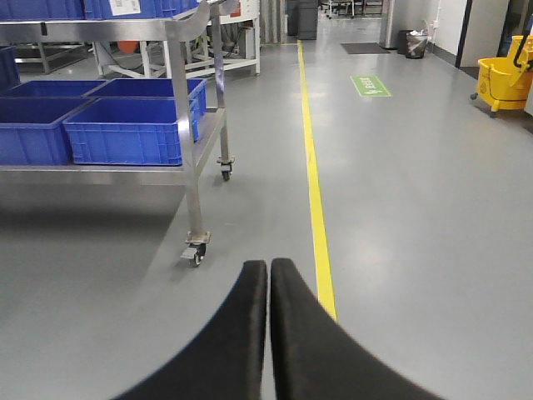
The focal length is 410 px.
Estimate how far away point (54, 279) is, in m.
1.54
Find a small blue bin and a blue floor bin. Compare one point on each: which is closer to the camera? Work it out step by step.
Small blue bin: at (36, 87), depth ≈ 203.0 cm
Blue floor bin: at (117, 131), depth ≈ 145.7 cm
Comparison: 145.7 < 203.0
Closer: blue floor bin
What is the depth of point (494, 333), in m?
1.25
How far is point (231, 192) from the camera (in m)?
2.10
